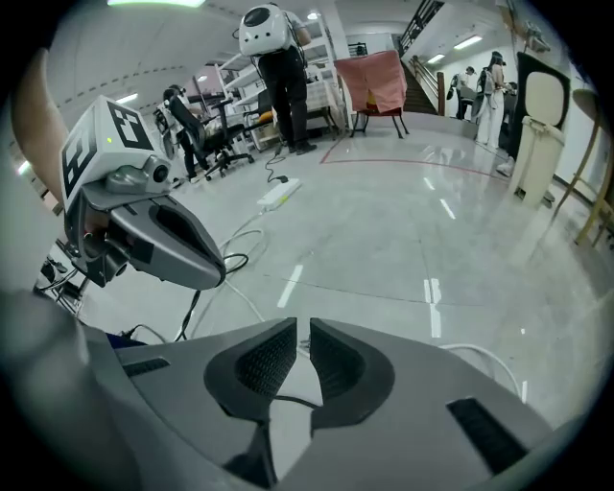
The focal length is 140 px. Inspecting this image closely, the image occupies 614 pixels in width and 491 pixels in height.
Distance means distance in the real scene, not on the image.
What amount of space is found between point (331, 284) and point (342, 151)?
107.5 centimetres

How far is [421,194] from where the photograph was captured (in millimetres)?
409

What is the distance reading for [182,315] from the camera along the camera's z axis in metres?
0.291

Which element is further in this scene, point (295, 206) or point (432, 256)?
point (295, 206)

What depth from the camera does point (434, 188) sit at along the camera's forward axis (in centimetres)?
42.0

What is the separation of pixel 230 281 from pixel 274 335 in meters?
0.306

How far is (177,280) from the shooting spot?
8.9cm

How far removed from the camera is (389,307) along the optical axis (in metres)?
0.215

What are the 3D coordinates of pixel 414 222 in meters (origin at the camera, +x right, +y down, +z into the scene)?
(0.297, -0.060, 0.328)

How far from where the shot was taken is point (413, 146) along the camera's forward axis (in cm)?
87.3

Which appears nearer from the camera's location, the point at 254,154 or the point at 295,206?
the point at 295,206

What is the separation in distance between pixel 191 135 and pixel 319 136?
1.726 m

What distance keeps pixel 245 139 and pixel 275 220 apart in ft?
10.750

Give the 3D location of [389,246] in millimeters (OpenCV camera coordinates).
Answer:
(194, 3, 299)

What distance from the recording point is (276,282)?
12.06 inches

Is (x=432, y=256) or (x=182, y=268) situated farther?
(x=432, y=256)

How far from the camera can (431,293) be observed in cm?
20.5
